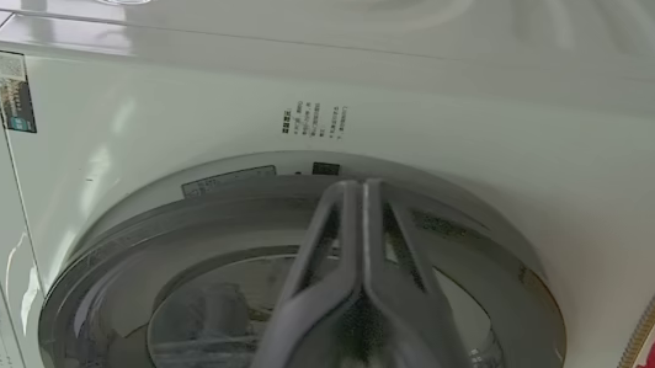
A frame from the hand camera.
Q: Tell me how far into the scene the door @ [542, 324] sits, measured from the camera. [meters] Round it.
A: Roughly 0.54 meters.
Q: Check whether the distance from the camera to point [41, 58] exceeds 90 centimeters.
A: No.
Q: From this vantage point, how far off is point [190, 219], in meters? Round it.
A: Its depth is about 0.47 meters.
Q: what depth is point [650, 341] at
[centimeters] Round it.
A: Close to 61 centimeters.
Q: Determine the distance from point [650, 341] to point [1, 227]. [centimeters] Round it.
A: My estimate is 63 centimeters.
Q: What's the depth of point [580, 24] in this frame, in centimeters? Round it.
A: The camera is 58 centimeters from point [580, 24].
